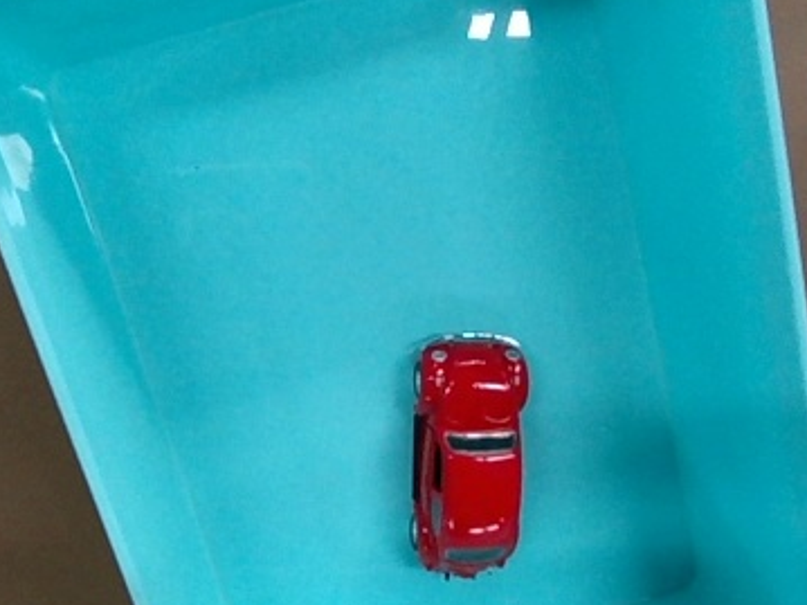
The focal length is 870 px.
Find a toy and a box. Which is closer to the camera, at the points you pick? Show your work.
Toy: at (470, 453), depth ≈ 35.4 cm
Box: at (747, 295), depth ≈ 30.6 cm
Depths: 30.6 < 35.4
Closer: box
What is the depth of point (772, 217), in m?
0.278
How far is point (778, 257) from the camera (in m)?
0.280
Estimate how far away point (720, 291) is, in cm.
32.1
